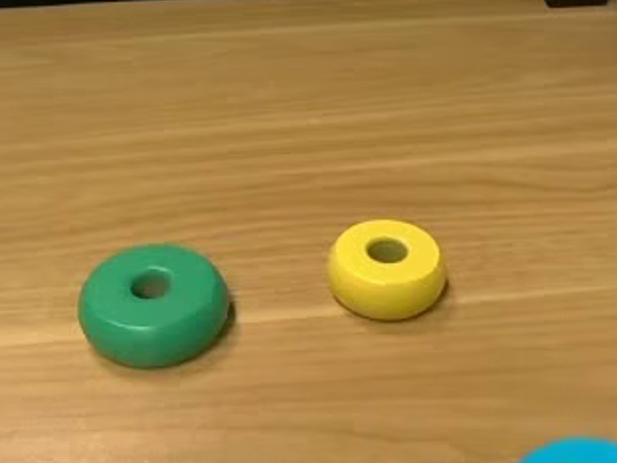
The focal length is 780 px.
1. Estimate the distance from the camera to the surface at (380, 295). Measure in mm. Digits only.
302
2. Determine whether the surface at (517, 76) is positioned farther from the camera than the surface at (400, 299). Reply YES or NO.
YES.
3. Which one is deeper in the image, the surface at (556, 34) or the surface at (366, 250)?
surface at (556, 34)
4. Taking 200 millimetres as the threshold, is the surface at (252, 274) beyond it from the camera? Reply YES or NO.
YES.
5. Depth of the surface at (176, 238) from the viewer in mm? Digits only.
354
